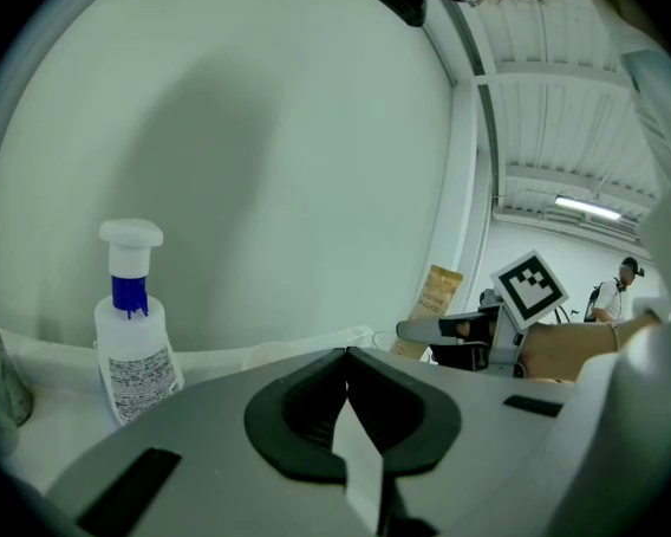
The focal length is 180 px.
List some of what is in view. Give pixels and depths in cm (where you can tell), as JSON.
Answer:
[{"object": "blue collar", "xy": [129, 293]}, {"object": "tan sleeve", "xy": [440, 292], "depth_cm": 21.2}]

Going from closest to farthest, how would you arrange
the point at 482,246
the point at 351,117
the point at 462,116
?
1. the point at 351,117
2. the point at 462,116
3. the point at 482,246

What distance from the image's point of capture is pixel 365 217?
20.76 inches

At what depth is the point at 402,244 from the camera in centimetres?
73.1

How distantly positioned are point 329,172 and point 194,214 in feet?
0.981

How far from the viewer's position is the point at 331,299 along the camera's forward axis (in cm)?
50.9

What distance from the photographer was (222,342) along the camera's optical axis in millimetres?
318

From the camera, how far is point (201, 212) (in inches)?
9.67

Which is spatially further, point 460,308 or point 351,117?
point 460,308

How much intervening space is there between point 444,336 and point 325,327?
39.2cm

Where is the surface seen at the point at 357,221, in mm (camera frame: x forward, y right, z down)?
(506, 63, -136)

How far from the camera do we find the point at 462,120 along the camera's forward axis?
0.824 m

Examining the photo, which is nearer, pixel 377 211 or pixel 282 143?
pixel 282 143

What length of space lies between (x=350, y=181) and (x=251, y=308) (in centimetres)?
39.4

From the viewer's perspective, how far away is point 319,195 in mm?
397

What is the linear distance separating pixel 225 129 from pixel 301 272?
1.068ft

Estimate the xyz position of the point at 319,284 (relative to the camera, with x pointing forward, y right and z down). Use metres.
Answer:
(0.465, -0.042, 0.042)

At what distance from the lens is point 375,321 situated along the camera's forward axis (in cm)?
73.1
